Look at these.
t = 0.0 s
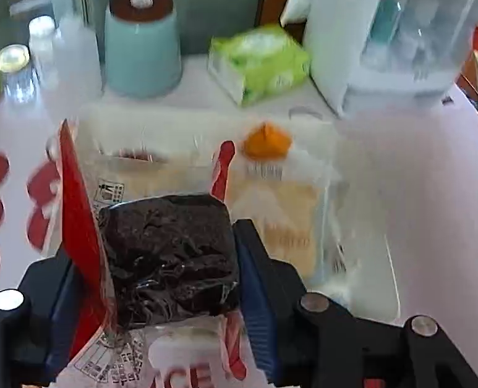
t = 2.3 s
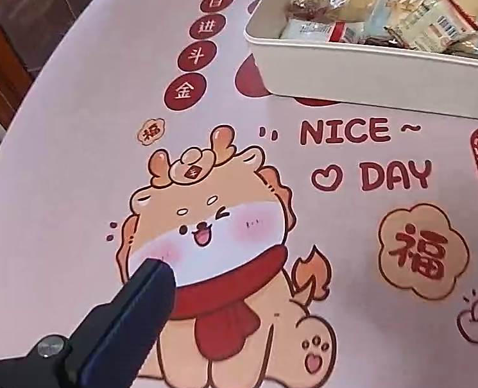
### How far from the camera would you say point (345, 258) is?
Maybe 32.4 cm.

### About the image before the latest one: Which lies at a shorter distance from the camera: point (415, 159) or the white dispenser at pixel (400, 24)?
The closer one is the white dispenser at pixel (400, 24).

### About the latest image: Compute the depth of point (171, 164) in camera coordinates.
It's about 42.3 cm away.

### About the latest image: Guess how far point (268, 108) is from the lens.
Looks like 43.1 cm.

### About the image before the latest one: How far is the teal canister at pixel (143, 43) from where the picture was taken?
Maybe 44.8 cm.

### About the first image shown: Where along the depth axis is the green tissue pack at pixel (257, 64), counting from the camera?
Around 51.0 cm.

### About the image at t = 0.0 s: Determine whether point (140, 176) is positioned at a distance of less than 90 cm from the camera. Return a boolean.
true

